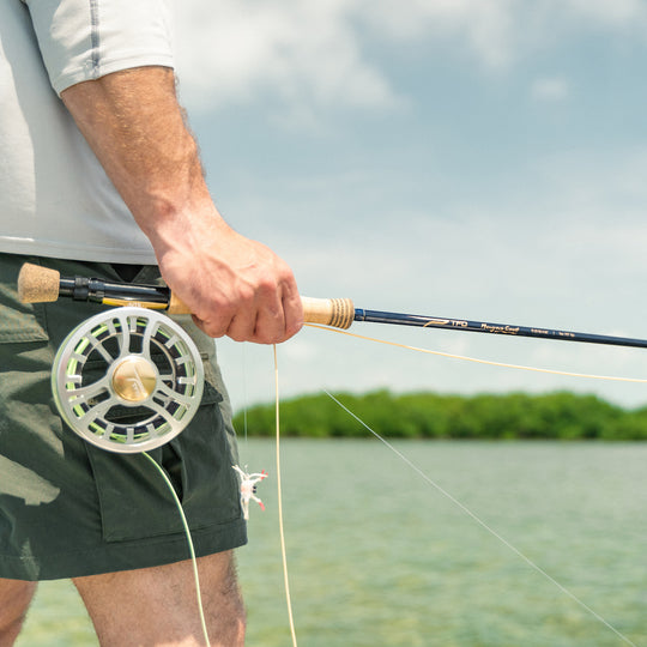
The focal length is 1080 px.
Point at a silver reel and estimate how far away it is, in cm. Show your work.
Location: (127, 380)
Endpoints: (52, 386), (203, 373)
Size in pixels = sqrt((203 - 52)^2 + (386 - 373)^2) = 152 px
Real size ≈ 10.3 cm
Distance = focal length * real size / size in pixels = 1080 * 10.3 / 152 = 73.2 cm
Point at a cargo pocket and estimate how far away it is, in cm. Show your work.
Location: (187, 475)
Endpoints: (102, 517), (230, 448)
Size in pixels = sqrt((230 - 102)^2 + (517 - 448)^2) = 145 px
Real size ≈ 10.3 cm
Distance = focal length * real size / size in pixels = 1080 * 10.3 / 145 = 76.7 cm
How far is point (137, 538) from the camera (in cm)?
74.9
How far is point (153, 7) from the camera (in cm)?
72.9
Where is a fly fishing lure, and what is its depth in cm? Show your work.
Location: (249, 489)
Endpoints: (246, 465), (248, 518)
Size in pixels = sqrt((248 - 246)^2 + (518 - 465)^2) = 53 px
Real size ≈ 4.1 cm
Distance = focal length * real size / size in pixels = 1080 * 4.1 / 53 = 83.5 cm
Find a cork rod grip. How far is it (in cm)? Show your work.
Location: (310, 309)
Endpoints: (169, 304), (354, 312)
Size in pixels = sqrt((354 - 169)^2 + (312 - 304)^2) = 185 px
Real size ≈ 13.9 cm
Distance = focal length * real size / size in pixels = 1080 * 13.9 / 185 = 81.1 cm
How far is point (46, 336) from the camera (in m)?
0.751
